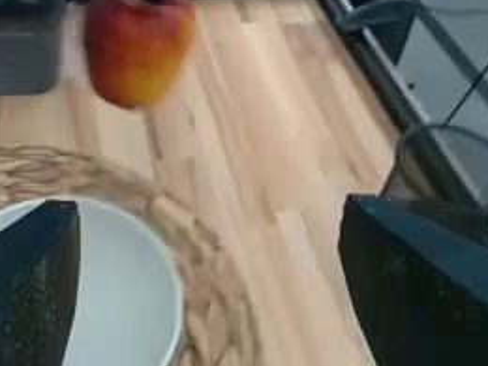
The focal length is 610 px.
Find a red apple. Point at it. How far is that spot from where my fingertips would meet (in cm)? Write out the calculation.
Where the fingertips would meet: at (219, 211), depth ≈ 10.9 cm
Red apple: at (137, 47), depth ≈ 36.0 cm
Forward = object depth - fingertip depth = 36.0 - 10.9 = 25.1 cm
Right of the fingertips ≈ -2.4 cm
Down from the fingertips ≈ -5.4 cm
Total distance = √(forward² + right² + down²) = √(25.1² + (-2.4)² + (-5.4)²) = 25.8 cm
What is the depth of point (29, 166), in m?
0.532
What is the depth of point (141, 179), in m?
0.532
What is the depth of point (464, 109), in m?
1.969
